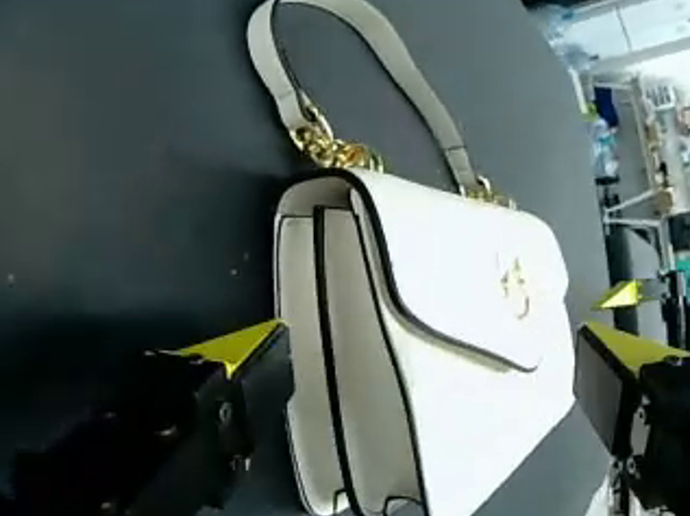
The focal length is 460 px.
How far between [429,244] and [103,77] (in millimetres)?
125

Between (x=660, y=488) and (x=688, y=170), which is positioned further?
(x=688, y=170)

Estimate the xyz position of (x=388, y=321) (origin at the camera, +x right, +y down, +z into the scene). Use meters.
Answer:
(0.013, 0.019, 0.139)

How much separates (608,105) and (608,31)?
848 mm

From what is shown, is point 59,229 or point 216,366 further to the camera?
point 59,229

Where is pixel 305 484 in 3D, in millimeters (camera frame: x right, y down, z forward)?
(-18, 88, 164)

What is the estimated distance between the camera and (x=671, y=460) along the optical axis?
62mm

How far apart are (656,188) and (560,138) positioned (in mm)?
4566

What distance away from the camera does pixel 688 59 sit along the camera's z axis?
12.112ft

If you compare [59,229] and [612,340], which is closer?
[612,340]

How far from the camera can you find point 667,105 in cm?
417.8

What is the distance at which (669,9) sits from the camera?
3.105m

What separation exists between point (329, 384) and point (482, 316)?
6.6 cm

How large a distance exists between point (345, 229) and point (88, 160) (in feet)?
0.283

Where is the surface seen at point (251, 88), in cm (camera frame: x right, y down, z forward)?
(-4.0, -6.6, 17.5)

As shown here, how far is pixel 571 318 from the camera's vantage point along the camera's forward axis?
47.2cm

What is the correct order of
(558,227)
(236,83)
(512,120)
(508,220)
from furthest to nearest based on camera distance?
1. (558,227)
2. (512,120)
3. (508,220)
4. (236,83)

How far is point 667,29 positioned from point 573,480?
194.48 inches

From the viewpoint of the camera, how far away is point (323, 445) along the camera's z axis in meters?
0.162

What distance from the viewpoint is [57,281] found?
115mm

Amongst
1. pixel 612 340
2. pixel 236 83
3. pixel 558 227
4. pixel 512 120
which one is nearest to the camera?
pixel 612 340

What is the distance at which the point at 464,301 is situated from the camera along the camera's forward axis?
0.168 m

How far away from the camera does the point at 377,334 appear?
0.143 meters
